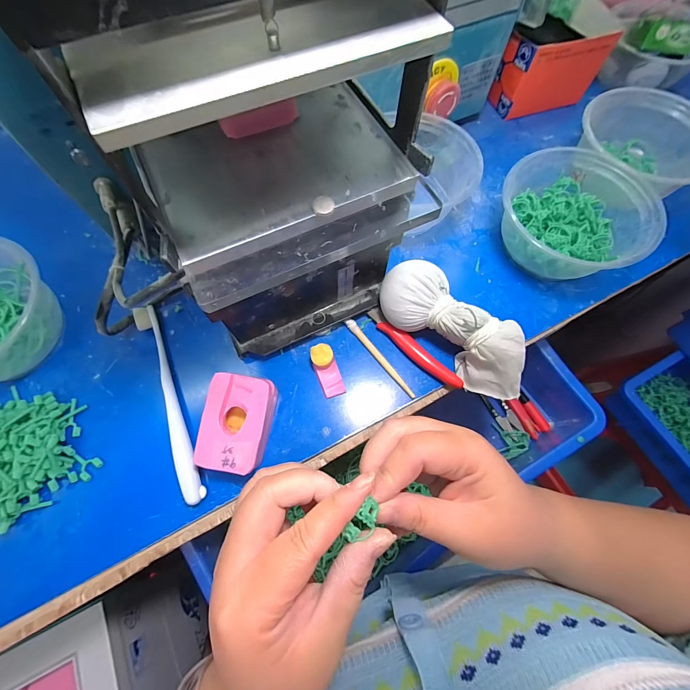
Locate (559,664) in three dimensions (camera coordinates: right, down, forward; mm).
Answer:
(110, 164, 164)

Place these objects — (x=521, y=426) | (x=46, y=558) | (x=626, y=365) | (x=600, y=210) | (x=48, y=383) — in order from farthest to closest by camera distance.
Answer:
(x=626, y=365), (x=521, y=426), (x=600, y=210), (x=48, y=383), (x=46, y=558)

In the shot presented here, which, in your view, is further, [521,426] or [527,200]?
[521,426]

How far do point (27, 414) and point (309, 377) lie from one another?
0.765 feet

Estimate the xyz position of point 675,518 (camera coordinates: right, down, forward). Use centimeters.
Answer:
(23.3, 12.2, 22.5)

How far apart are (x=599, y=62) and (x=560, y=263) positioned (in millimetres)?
298

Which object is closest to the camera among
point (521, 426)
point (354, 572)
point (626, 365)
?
point (354, 572)

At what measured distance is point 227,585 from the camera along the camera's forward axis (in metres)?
0.139

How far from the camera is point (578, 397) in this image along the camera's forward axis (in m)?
0.349

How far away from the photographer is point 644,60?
39.2 centimetres

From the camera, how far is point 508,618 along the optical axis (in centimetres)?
18.7

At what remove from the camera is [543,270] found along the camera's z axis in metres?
0.306

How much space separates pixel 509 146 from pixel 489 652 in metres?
0.489

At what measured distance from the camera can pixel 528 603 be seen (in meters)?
0.193

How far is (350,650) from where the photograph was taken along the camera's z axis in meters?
0.199

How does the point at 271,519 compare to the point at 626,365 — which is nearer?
the point at 271,519

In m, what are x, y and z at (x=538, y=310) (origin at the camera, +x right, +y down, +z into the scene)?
(0.190, -0.034, 0.313)

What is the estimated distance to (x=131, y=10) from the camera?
8.6 centimetres

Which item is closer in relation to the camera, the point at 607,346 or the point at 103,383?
the point at 103,383

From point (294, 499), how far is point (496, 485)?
0.343 ft

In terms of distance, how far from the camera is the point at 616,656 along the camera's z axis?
0.536 ft

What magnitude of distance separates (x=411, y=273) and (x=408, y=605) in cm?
24.6

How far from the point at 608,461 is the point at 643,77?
0.925 m
